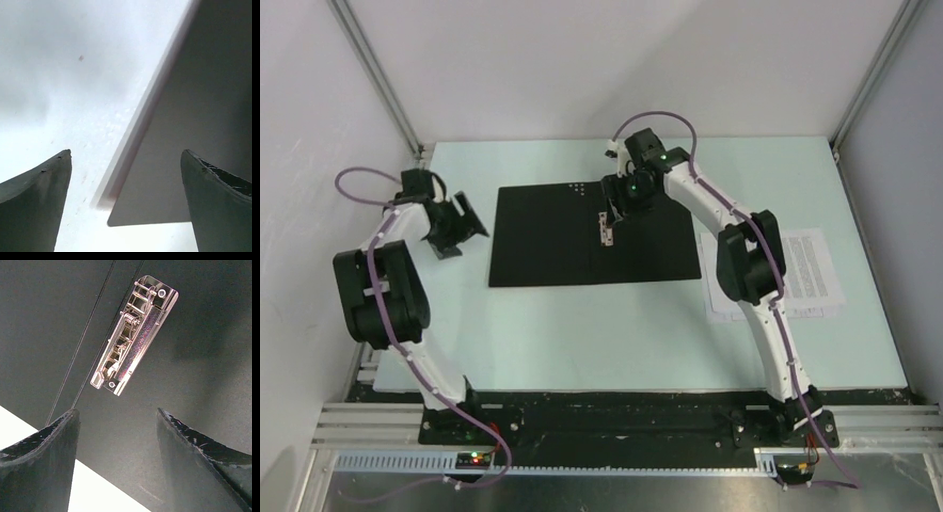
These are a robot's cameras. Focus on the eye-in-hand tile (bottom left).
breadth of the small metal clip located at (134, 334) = 32 mm
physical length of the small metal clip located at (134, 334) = 100 mm
